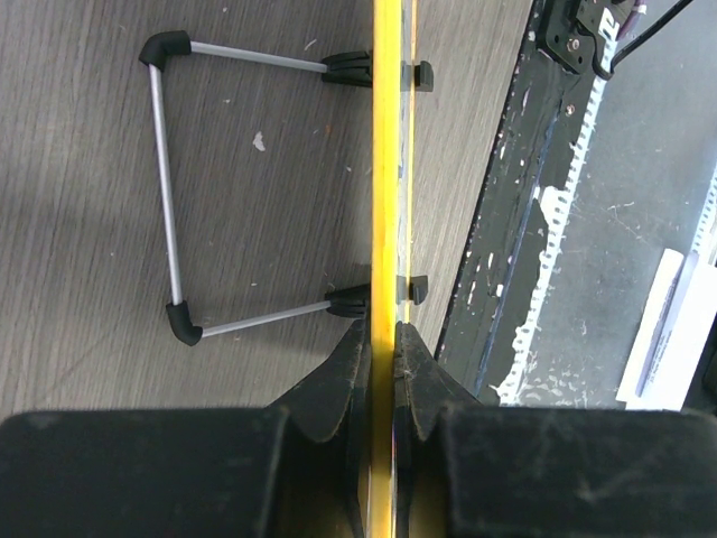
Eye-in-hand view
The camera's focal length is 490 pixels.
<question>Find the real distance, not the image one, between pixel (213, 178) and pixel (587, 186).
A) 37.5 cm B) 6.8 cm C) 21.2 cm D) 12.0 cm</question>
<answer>A) 37.5 cm</answer>
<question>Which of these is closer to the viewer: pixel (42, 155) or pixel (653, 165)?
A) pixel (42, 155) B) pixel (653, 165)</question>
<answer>A) pixel (42, 155)</answer>
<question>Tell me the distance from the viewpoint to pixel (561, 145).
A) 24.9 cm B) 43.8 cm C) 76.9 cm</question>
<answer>B) 43.8 cm</answer>
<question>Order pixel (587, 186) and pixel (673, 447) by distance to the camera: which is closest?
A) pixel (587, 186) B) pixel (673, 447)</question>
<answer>B) pixel (673, 447)</answer>
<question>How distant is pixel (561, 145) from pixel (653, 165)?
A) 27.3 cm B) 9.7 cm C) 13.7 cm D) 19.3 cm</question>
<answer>D) 19.3 cm</answer>
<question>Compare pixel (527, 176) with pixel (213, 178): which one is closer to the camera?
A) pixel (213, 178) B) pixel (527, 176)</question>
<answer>A) pixel (213, 178)</answer>
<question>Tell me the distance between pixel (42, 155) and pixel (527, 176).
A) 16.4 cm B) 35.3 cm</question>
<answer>B) 35.3 cm</answer>
